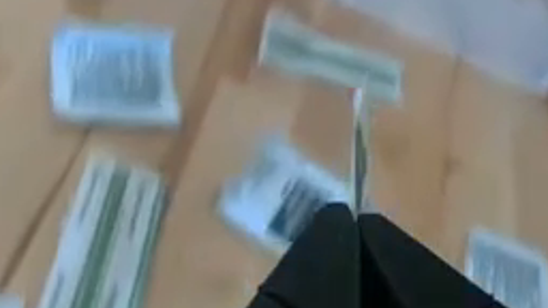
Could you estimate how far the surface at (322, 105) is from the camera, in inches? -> approximately 14.6 in
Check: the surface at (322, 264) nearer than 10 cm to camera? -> yes
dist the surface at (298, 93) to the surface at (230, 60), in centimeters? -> approximately 4.0 cm
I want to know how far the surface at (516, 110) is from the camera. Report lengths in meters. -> approximately 0.434 m
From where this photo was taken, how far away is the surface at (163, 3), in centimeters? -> approximately 36.8 cm
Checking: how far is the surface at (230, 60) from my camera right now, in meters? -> approximately 0.363 m
